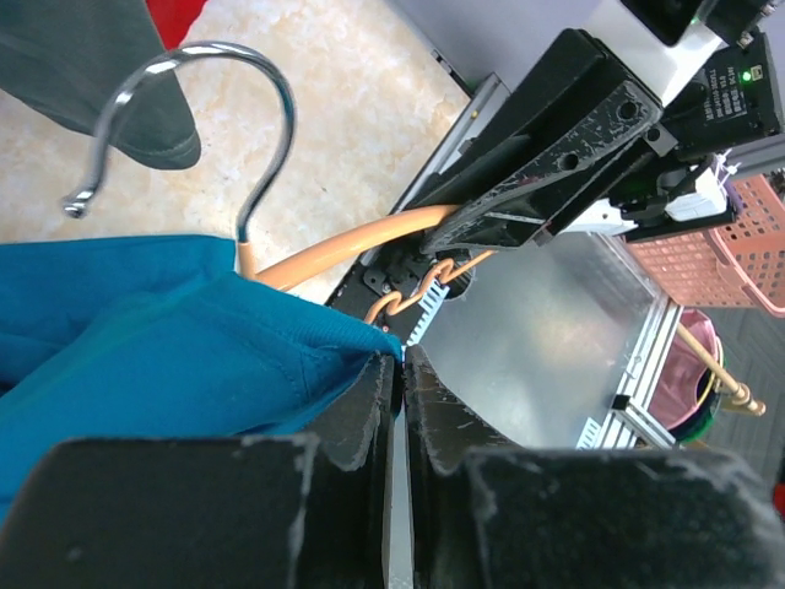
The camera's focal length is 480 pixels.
From the end effector fingertips to the silver hook @ column 107, row 128 it is 22.2cm.
The red garment @ column 178, row 17 lies ahead of the gripper tips, along the gripper axis, by 27.5cm.
For alignment with the red garment @ column 178, row 17, the direction of travel is left.
